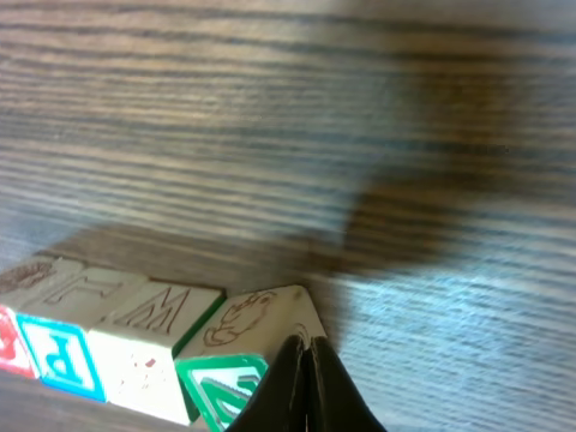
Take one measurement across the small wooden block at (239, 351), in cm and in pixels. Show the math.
Actual span ~ 4.3 cm
Endpoints: (191, 397), (305, 290)
Apparent span = sqrt((305 - 191)**2 + (397 - 290)**2) = 156 px
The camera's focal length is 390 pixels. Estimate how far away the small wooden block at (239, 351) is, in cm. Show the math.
Distance = focal length * actual span / apparent span = 390 * 4.3 / 156 = 10.8 cm
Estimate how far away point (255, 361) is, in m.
0.097
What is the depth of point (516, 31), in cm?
7.6
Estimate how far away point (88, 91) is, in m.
0.116
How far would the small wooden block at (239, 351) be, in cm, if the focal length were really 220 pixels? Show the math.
Distance = focal length * actual span / apparent span = 220 * 4.3 / 156 = 6.1 cm
